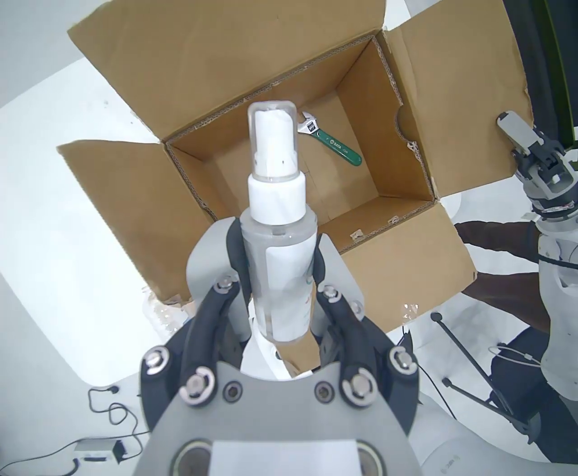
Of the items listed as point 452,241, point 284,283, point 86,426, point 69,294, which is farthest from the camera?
point 86,426

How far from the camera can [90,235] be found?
0.407 metres

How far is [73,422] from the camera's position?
110.9 centimetres

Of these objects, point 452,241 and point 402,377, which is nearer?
point 402,377

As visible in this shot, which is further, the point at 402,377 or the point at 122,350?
the point at 122,350

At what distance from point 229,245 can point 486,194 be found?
1.721m

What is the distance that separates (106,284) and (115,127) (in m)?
0.308

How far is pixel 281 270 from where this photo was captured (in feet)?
0.361

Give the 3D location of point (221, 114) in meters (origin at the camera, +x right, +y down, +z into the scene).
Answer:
(-0.074, -0.156, 0.262)

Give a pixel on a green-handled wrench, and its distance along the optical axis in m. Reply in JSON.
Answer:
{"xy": [331, 144], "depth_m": 0.415}

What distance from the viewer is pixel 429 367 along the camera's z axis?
138.0 centimetres

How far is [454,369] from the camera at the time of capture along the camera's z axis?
55.97 inches

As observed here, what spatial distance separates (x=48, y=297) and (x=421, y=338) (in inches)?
68.52

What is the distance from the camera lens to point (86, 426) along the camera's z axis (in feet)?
3.702

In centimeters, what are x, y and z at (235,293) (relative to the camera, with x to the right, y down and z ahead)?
(-1.9, 2.2, 8.9)

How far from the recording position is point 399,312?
0.290m

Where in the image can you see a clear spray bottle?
(278, 252)

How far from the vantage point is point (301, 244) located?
0.103 meters

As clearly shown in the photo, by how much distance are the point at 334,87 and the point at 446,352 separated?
5.795 ft
